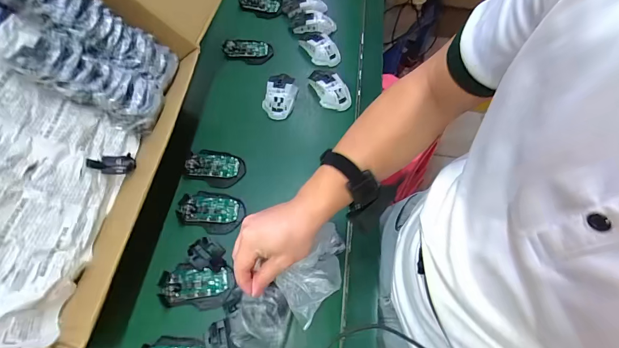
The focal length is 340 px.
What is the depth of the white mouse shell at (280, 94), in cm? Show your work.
Endpoints: (280, 73), (280, 120)
True size: about 10.0 cm
Size in pixels = 120 - 73 = 47 px
Distance from the camera = focal length * true size / size in pixels = 340 * 10.0 / 47 = 72.3 cm
